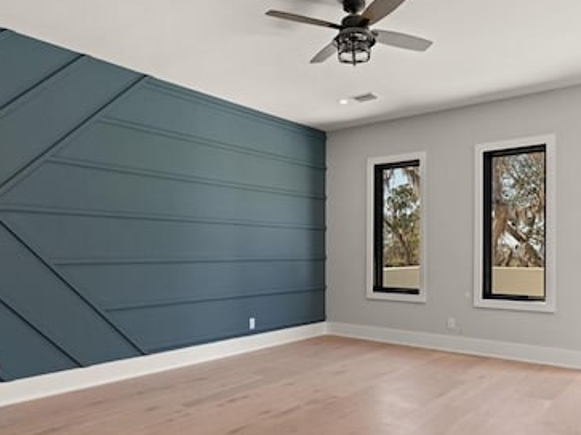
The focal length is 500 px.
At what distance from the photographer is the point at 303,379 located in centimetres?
460

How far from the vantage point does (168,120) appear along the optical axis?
5.39 meters

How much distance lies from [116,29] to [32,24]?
0.61m

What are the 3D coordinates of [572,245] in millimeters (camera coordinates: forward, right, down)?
(5110, 2969, 296)

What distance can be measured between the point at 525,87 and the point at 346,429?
4037 millimetres

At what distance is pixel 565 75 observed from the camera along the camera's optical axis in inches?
194

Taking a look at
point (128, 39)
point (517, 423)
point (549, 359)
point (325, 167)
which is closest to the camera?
point (517, 423)

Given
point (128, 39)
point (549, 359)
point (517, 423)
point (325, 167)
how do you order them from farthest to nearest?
point (325, 167) > point (549, 359) > point (128, 39) > point (517, 423)

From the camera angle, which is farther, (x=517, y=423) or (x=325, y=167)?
(x=325, y=167)

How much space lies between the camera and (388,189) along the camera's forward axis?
272 inches

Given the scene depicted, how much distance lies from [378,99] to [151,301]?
11.0 ft

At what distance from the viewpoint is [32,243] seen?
14.0ft

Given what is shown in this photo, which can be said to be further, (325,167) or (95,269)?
(325,167)

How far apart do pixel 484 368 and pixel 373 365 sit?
1128mm

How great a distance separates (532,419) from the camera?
3401mm

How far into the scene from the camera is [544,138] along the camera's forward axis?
537 centimetres

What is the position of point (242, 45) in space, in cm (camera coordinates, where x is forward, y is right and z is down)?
(440, -39, -144)

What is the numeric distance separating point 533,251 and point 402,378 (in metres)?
2.23

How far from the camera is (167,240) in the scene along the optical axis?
5.29 metres

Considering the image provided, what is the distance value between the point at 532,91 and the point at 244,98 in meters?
3.19

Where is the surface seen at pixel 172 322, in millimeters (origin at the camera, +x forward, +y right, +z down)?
(5243, -1215, 1094)

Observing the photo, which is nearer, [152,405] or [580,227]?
[152,405]

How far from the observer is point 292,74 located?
16.6 ft
